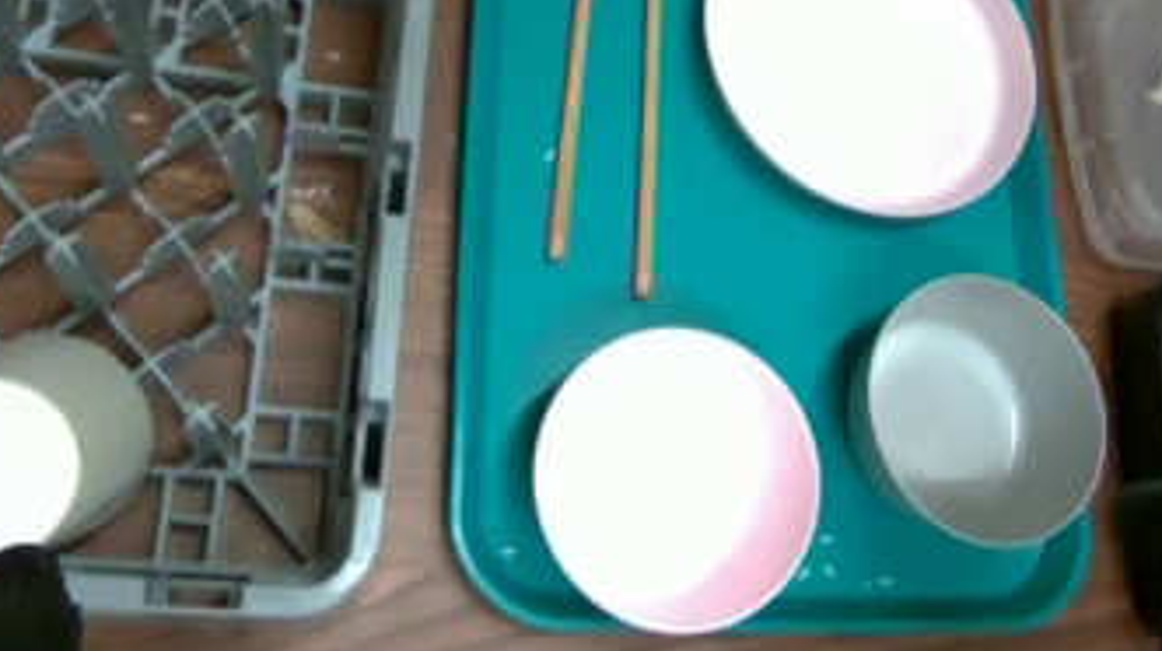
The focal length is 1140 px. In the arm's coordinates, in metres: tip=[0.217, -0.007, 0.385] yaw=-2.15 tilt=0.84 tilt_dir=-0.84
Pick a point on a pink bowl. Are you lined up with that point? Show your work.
Pink bowl: at (677, 467)
Where the gripper would land if lowered straight down: (340, 613)
Offset right in the picture: about 0.131 m
Offset up in the picture: about 0.061 m
Picture right, in the arm's axes = (cos(yaw), sin(yaw)) = (cos(-2.15), sin(-2.15)) = (-0.547, -0.837)
Picture up, in the arm's axes = (-sin(yaw), cos(yaw)) = (0.837, -0.547)
Move = offset right * picture right + offset up * picture up = 0.131 * (-0.547, -0.837) + 0.061 * (0.837, -0.547) = (-0.021, -0.143) m
Goal = tip + move = (0.217, -0.007) + (-0.021, -0.143) = (0.196, -0.150) m
Distance to move = sqrt((-0.021)^2 + (-0.143)^2) = 0.145 m
Lined up (within 0.02 m)? 0.145 >= 0.02, so no
